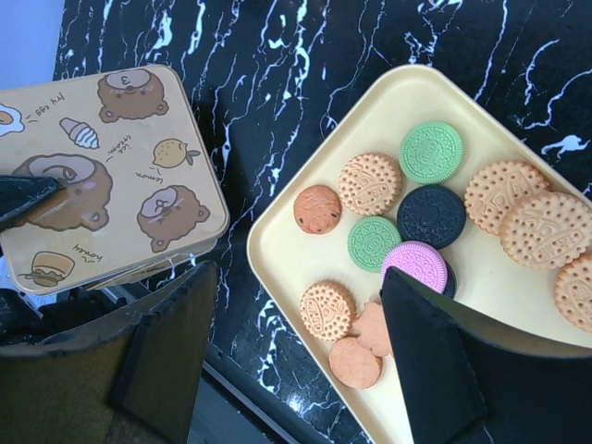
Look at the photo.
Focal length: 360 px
Operator: If the lid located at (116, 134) and the orange cookie located at (327, 305) traded places, would the lid end up to the right or left of the orange cookie located at (327, 305)?
Robot: Right.
Operator: If the lid were exchanged with the tan cookie located at (494, 190), would the lid have to travel rightward in the camera's view?
Robot: Yes.
Operator: Would nudging the tan cookie located at (494, 190) leftward in the camera's view give it more room from the orange cookie located at (327, 305)?
Robot: No.
